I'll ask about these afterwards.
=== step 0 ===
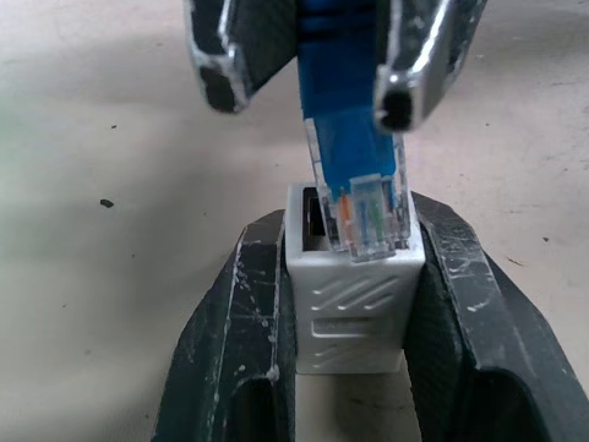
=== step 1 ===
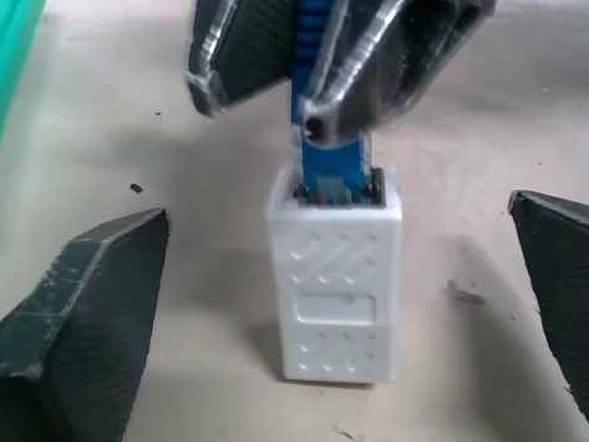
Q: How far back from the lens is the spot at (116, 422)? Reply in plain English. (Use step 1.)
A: The z-distance from the camera to the spot at (116, 422) is 73 millimeters.
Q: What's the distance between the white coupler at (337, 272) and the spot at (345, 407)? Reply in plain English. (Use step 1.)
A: In the real scene, the white coupler at (337, 272) and the spot at (345, 407) are separated by 28 millimeters, point to point.
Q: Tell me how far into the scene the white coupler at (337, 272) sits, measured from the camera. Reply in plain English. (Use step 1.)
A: The distance from the camera to the white coupler at (337, 272) is 81 millimeters.
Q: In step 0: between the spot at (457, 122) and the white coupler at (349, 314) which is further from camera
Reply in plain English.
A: Looking at the spot at (457, 122) and the white coupler at (349, 314), the one further back is the spot at (457, 122).
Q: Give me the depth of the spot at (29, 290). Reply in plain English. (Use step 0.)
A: From where the picture was taken, the spot at (29, 290) is about 107 millimeters away.
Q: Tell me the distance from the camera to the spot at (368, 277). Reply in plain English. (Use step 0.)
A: The spot at (368, 277) lies at roughly 72 millimeters from the camera.
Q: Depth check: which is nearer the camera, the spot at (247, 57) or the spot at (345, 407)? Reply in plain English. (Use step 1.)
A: Comparing the spot at (247, 57) with the spot at (345, 407), the nearer to the camera is the spot at (247, 57).
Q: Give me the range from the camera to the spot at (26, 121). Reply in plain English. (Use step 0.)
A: The camera is separated from the spot at (26, 121) by 154 millimeters.
